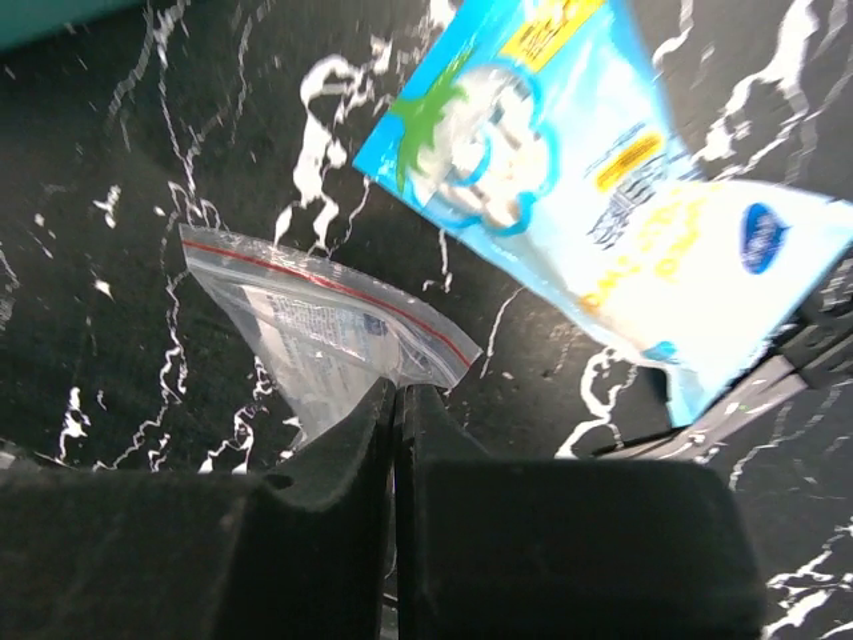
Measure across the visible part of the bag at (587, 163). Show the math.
True span ≈ 14.3 cm
Opposite edges: (438, 42), (782, 320)
Span in the image = √((782 - 438)² + (320 - 42)²) = 442 px
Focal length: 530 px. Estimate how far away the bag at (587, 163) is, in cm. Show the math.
Depth = focal length × true span / span in the image = 530 × 14.3 / 442 = 17.1 cm
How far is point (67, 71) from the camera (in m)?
0.185
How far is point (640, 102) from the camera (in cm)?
15.7
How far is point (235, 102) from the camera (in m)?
0.184
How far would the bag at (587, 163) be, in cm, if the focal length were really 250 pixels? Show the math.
Depth = focal length × true span / span in the image = 250 × 14.3 / 442 = 8.1 cm
